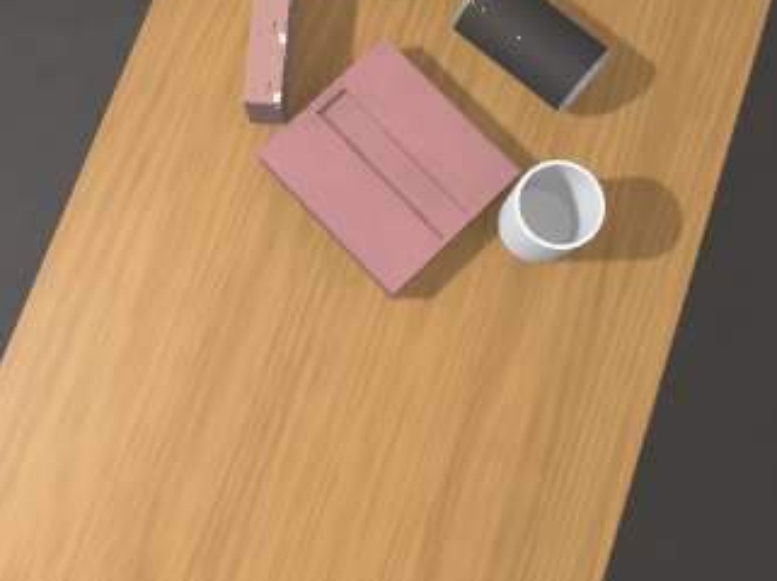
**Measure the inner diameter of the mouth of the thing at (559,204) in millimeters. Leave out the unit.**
62

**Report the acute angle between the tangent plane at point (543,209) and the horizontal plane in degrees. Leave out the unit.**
0

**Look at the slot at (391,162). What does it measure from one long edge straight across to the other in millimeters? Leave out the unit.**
31

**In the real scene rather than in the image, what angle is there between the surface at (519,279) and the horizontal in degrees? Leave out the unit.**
0

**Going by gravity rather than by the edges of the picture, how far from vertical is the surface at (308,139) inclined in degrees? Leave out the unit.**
90

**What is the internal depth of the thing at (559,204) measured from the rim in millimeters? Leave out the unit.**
85

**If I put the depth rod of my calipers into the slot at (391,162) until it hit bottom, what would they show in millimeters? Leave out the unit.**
6

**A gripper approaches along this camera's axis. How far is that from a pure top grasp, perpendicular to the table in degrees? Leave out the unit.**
6

